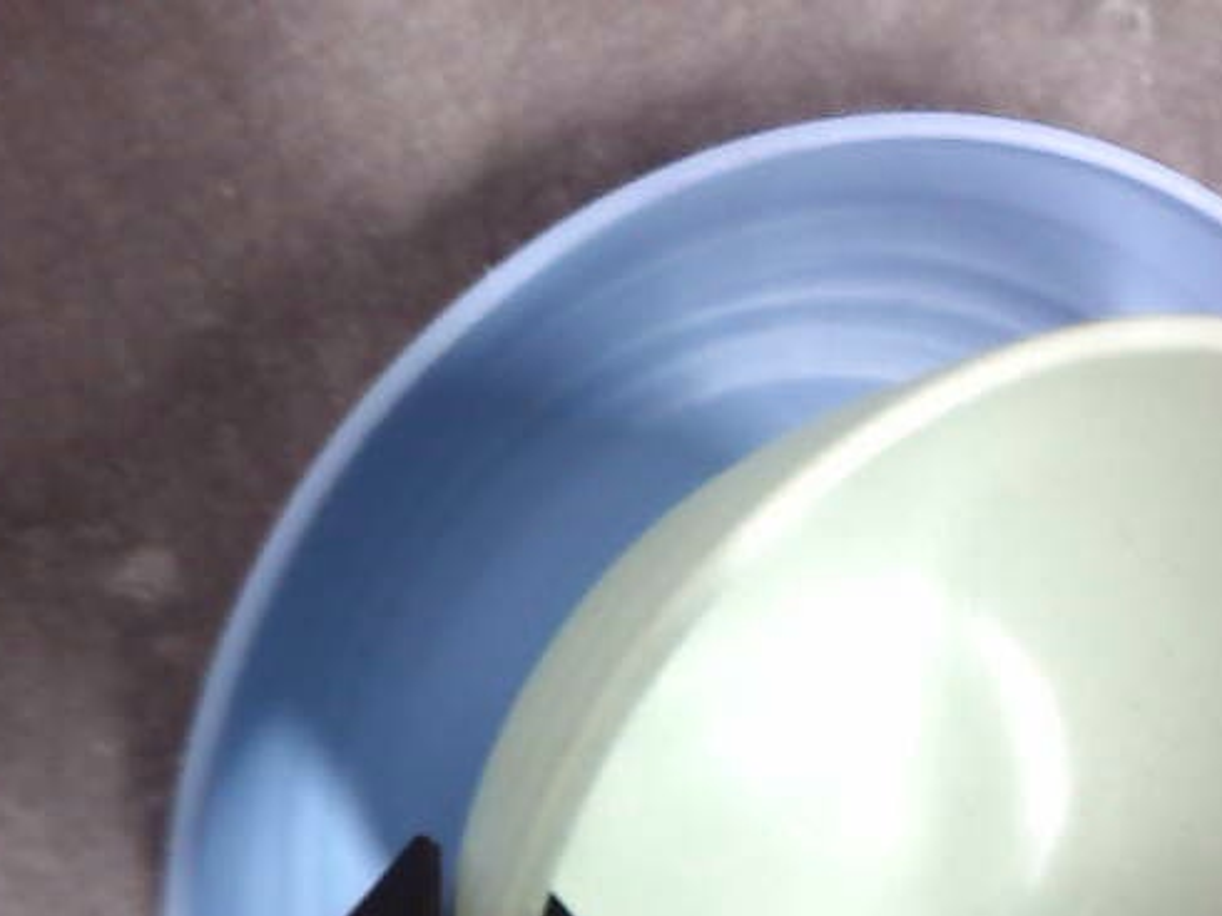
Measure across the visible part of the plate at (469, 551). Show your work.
True span ~ 14.3 cm
Edge pixels: (178, 787), (1083, 136)
Span in the image = sqrt((1083 - 178)**2 + (787 - 136)**2) = 1115 px
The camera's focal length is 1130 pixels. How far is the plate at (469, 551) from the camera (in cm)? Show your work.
Distance from the camera = focal length * true span / span in the image = 1130 * 14.3 / 1115 = 14.5 cm
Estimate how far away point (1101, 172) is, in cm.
15.0
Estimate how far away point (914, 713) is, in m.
0.15
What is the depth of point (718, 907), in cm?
15.0
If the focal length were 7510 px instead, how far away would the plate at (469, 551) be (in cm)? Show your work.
Distance from the camera = focal length * true span / span in the image = 7510 * 14.3 / 1115 = 96.3 cm
